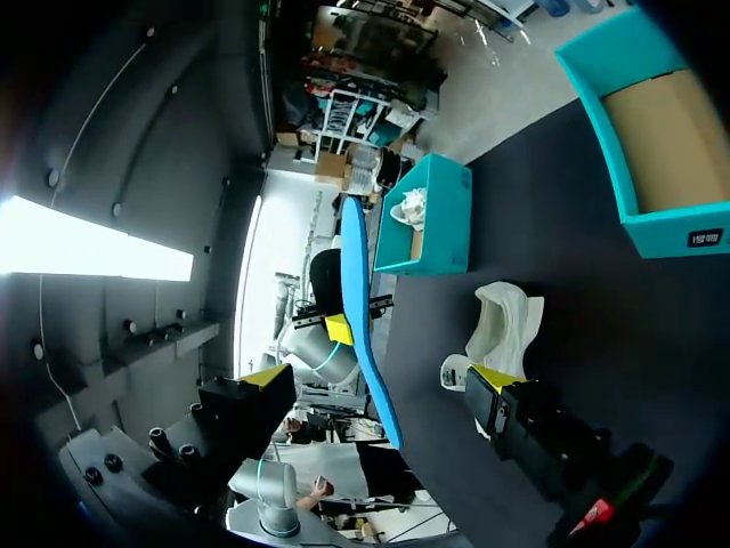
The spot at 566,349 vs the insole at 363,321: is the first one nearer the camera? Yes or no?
no
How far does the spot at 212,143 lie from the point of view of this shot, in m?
2.853 m, roughly.
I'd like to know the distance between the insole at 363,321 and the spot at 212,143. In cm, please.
That's roughly 460.5 cm.
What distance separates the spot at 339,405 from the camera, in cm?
The spot at 339,405 sits about 207.3 cm away.
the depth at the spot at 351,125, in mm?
That's 3290 mm.
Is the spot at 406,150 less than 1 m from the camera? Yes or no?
no
